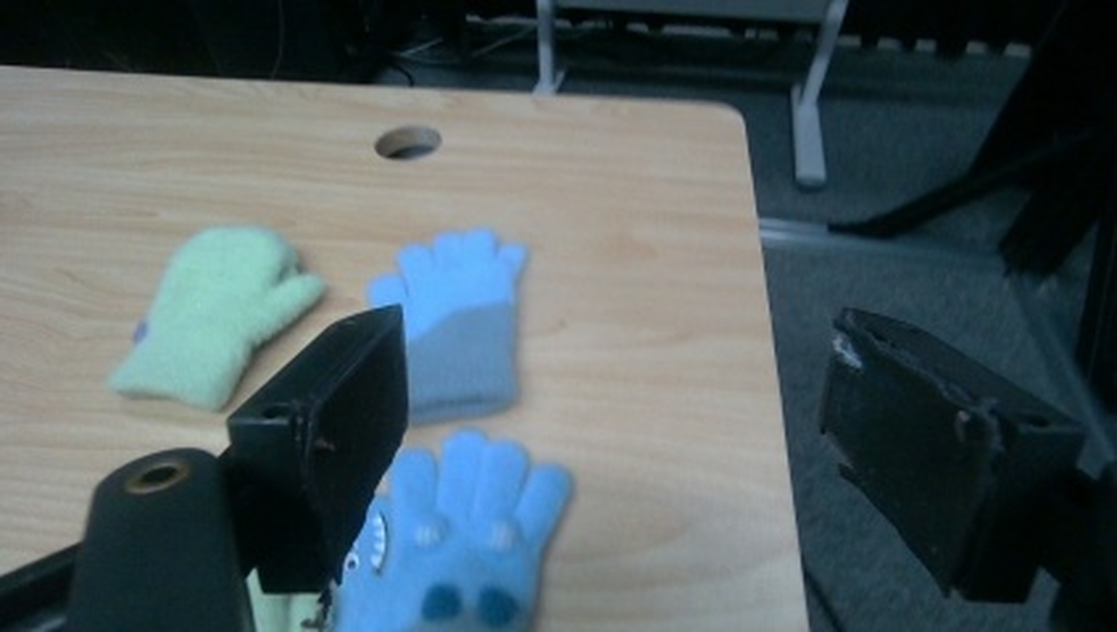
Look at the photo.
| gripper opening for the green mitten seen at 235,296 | 0.101 meters |
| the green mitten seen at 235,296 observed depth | 0.291 meters |
